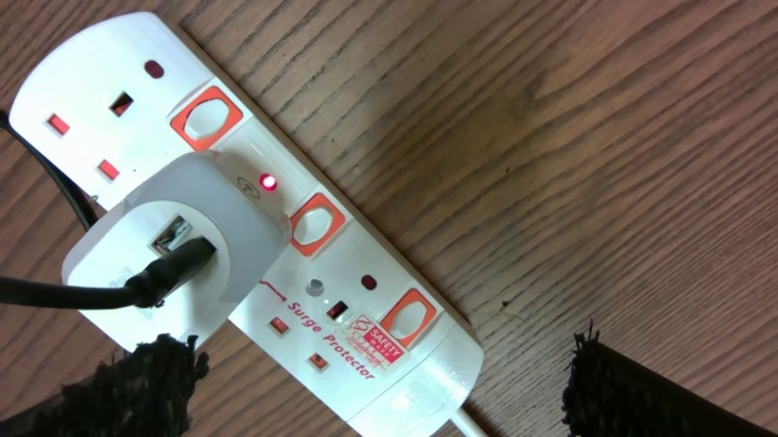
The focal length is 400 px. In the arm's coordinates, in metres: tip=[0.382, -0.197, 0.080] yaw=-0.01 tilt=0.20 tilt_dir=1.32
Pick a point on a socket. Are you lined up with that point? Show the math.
Socket: pixel (364, 308)
Spot straight below the gripper: (378, 265)
Error right in the image ≈ -0.006 m
Error up in the image ≈ -0.017 m
Image right, in the arm's axes = (cos(yaw), sin(yaw)) = (cos(-0.01), sin(-0.01)) = (1.000, -0.010)
Image up, in the arm's axes = (-sin(yaw), cos(yaw)) = (0.010, 1.000)
Move = error right · image right + error up · image up = -0.006 · (1.000, -0.010) + (-0.017) · (0.010, 1.000) = (-0.006, -0.017) m
New position = tip + move = (0.382, -0.197) + (-0.006, -0.017) = (0.376, -0.214) m
Distance to move = √((-0.006)² + (-0.017)²) = 0.018 m
Lined up (within 0.02 m)? 0.018 < 0.02, so yes
